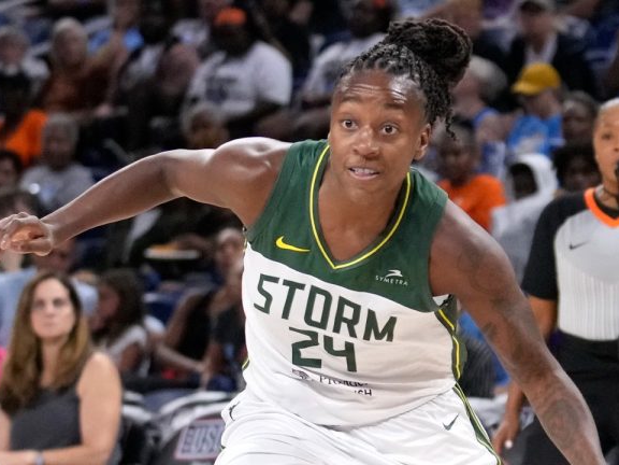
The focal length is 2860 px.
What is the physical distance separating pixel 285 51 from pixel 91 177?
5.77ft

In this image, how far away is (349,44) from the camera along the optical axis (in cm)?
1944

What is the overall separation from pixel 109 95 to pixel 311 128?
3.86 metres

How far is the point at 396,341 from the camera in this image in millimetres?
7529

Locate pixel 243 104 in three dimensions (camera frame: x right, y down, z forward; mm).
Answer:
(-452, -871, 19555)

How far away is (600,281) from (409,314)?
11.3 ft

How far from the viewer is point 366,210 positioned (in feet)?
24.7

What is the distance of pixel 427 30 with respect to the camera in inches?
308

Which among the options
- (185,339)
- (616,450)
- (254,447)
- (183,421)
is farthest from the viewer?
(185,339)

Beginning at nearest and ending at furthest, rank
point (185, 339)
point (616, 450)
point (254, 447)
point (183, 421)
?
point (254, 447)
point (616, 450)
point (183, 421)
point (185, 339)

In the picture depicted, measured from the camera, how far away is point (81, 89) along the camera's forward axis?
21.9 m

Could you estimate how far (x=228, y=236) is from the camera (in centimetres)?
1607

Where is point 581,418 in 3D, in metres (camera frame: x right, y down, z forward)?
(0.70, 0.48, 7.35)

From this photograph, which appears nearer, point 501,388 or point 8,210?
point 501,388

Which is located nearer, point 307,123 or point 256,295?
point 256,295

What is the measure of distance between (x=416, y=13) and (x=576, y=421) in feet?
41.4

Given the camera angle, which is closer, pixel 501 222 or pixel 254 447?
pixel 254 447

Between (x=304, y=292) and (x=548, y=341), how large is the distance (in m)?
4.64

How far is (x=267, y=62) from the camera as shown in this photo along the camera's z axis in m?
19.7

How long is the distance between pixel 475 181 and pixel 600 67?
269 cm

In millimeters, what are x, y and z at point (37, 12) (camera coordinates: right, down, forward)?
(-2358, -1902, 24771)

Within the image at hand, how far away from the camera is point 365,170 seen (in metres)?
7.25

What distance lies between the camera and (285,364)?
7670 mm
